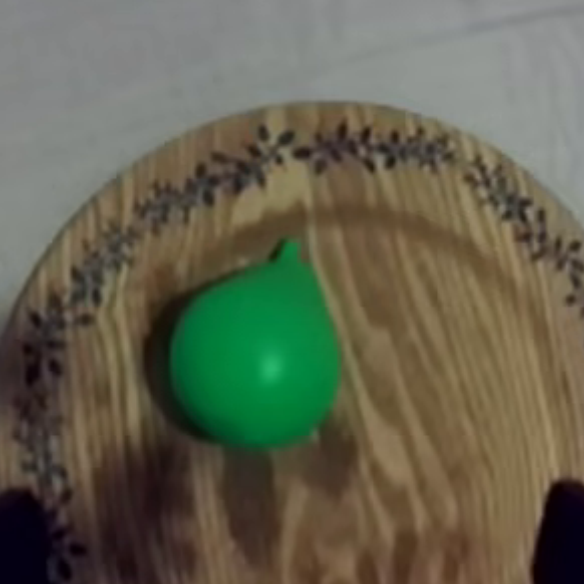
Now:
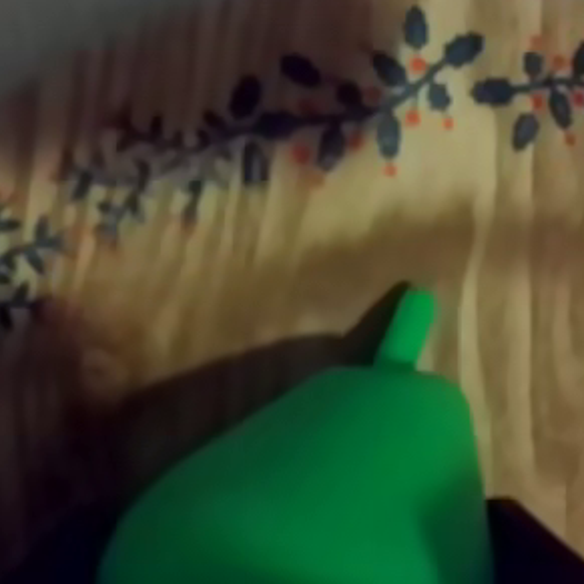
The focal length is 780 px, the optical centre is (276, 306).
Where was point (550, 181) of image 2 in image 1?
[338, 186]
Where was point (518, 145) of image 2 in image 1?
[318, 173]
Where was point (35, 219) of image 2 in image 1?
[126, 227]
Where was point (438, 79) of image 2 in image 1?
[278, 152]
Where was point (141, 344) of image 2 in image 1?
[174, 274]
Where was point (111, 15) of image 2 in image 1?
[144, 151]
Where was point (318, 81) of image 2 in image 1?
[227, 161]
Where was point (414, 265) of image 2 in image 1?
[284, 231]
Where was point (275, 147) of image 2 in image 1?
[215, 190]
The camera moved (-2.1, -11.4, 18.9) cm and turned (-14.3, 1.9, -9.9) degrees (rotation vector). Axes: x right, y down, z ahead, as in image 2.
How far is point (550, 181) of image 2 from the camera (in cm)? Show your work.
In image 1: (338, 186)
Lens distortion: too large to triangulate
Depth ≈ 15.2 cm
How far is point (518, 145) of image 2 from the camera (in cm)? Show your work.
In image 1: (318, 173)
Lens distortion: too large to triangulate
Depth ≈ 14.8 cm
